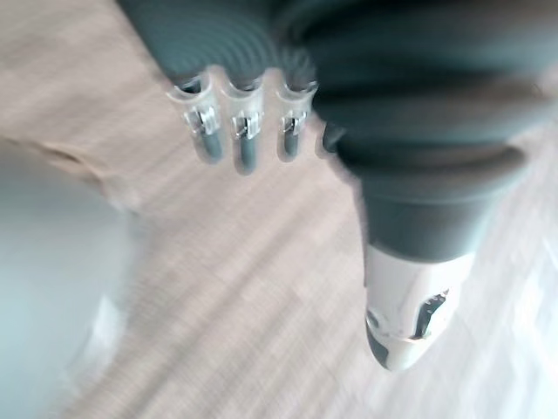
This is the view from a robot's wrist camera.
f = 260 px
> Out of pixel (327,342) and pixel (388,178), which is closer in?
Pixel (388,178)
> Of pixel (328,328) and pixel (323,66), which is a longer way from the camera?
Pixel (328,328)
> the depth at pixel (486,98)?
7.7 cm
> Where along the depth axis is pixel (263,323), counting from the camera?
63.2 cm
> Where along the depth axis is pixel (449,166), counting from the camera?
7.9 cm
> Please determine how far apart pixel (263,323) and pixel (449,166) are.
62.5 cm
